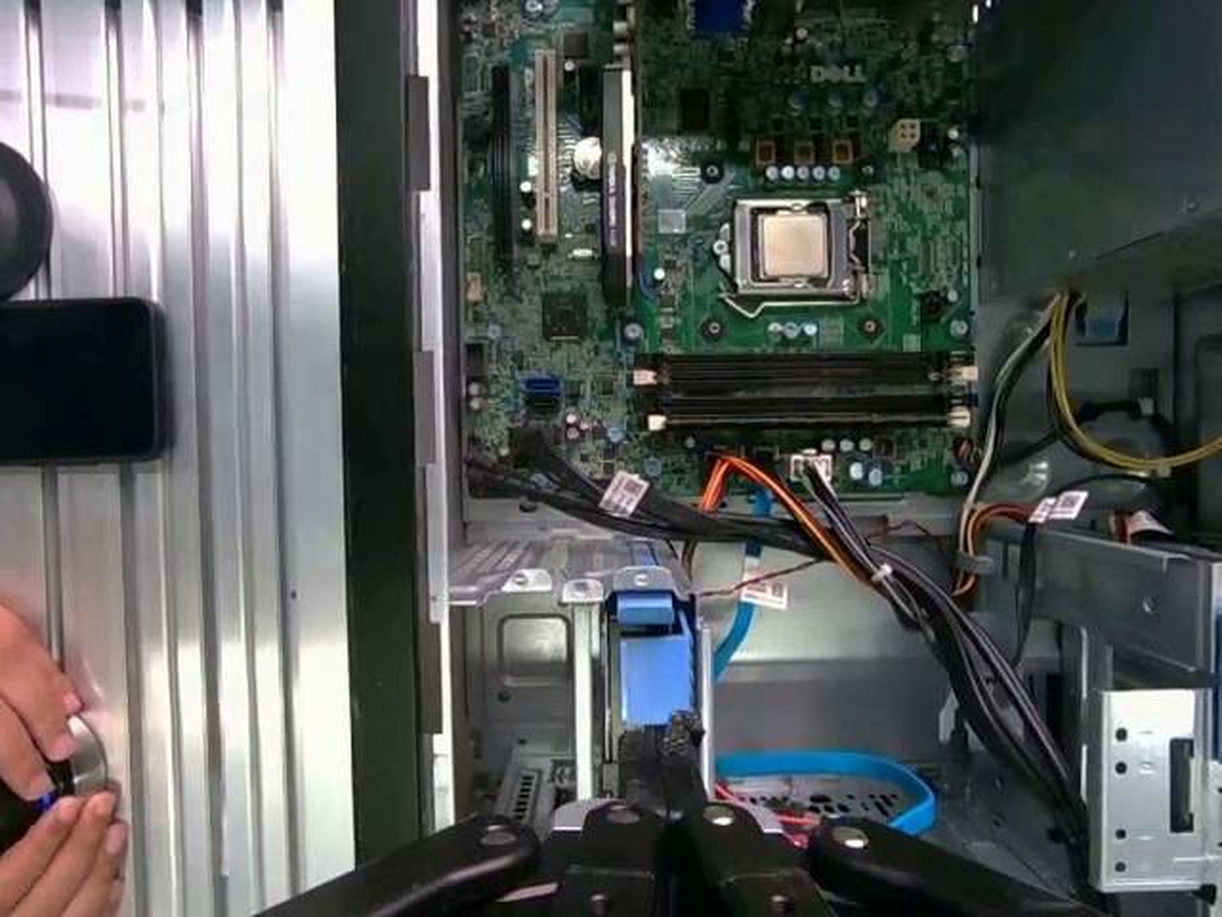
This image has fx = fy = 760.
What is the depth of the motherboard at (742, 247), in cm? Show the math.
Physical span ≈ 24.2 cm
Edge pixels: (464, 247), (970, 247)
Apparent span = 970 - 464 = 506 px
Distance from the camera = focal length * physical span / apparent span = 760 * 24.2 / 506 = 36.3 cm
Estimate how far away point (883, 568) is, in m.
0.310
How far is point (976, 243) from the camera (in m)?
0.367
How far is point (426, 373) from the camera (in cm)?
21.0
